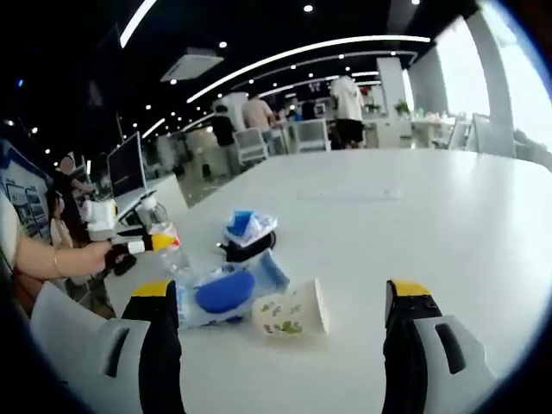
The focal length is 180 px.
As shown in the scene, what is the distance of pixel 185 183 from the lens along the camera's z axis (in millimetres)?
4703

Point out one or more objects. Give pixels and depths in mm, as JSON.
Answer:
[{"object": "monitor", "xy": [128, 165], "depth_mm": 566}, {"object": "long white table", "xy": [413, 198], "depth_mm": 387}, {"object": "black bowl", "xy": [250, 248], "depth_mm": 359}, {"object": "packet", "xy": [246, 224], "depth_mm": 383}, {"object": "tipped floral paper cup", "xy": [292, 312], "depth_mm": 169}]

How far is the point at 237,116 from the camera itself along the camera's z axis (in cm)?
327.4

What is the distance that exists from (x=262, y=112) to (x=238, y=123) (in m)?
0.664

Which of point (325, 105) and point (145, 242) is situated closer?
point (145, 242)

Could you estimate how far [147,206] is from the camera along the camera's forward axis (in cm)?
28.1

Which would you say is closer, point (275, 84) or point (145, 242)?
point (145, 242)

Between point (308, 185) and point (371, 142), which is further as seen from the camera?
point (371, 142)

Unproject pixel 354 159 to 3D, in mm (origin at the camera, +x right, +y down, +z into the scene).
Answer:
(353, -209, 793)

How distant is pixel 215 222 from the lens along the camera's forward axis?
20.83 inches

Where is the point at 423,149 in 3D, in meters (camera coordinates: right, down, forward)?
(0.788, -0.295, 0.739)

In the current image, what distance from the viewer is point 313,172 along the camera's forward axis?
73.9 cm

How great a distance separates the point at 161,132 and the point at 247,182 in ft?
17.070

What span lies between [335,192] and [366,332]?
1.361 ft

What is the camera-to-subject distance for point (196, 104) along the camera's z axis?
475.2 cm

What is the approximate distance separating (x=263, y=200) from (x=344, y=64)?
19.726ft

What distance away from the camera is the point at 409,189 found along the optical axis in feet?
1.424

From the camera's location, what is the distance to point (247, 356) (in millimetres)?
168
